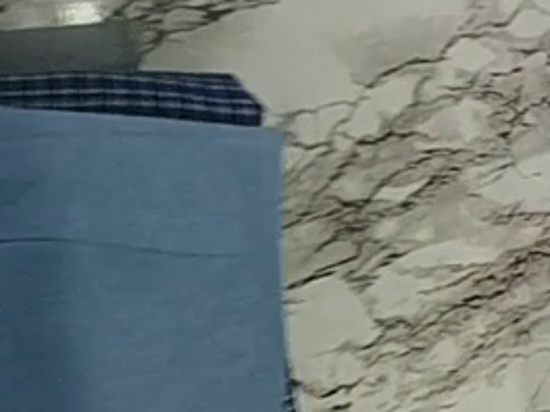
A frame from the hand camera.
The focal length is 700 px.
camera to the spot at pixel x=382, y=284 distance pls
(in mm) 251 mm
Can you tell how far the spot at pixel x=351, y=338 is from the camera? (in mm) 246 mm
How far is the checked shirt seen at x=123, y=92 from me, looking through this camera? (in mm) 187 mm
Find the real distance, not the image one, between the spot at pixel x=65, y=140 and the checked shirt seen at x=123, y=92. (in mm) 41 mm
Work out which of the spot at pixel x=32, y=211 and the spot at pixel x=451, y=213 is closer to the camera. The spot at pixel x=32, y=211
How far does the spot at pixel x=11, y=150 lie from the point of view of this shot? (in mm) 145 mm
